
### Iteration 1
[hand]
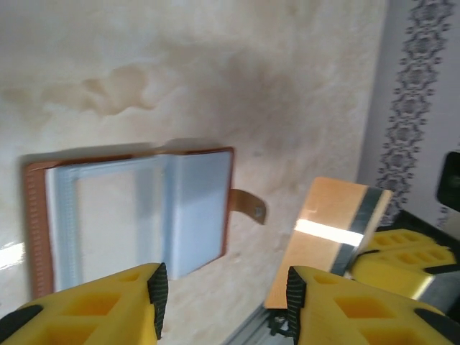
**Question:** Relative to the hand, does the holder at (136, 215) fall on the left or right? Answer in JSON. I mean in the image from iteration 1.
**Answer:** {"answer": "left"}


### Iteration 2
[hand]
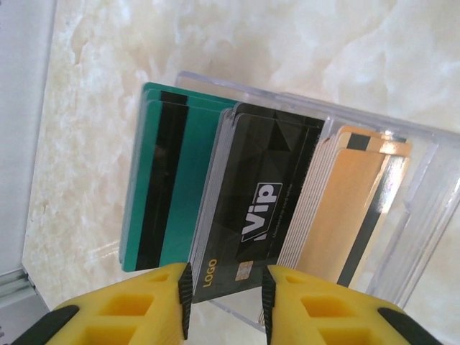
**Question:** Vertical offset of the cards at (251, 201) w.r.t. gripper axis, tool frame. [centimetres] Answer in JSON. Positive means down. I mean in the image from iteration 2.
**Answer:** {"down_cm": -0.7}

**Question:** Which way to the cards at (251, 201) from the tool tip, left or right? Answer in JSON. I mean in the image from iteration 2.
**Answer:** {"answer": "right"}

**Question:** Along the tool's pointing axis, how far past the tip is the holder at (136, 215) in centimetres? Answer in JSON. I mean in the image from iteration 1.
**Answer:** {"answer_cm": 7.8}

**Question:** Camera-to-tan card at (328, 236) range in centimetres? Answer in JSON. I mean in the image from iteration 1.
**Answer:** {"answer_cm": 15.5}

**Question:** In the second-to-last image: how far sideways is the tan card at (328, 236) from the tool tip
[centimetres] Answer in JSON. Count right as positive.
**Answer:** {"right_cm": 5.5}

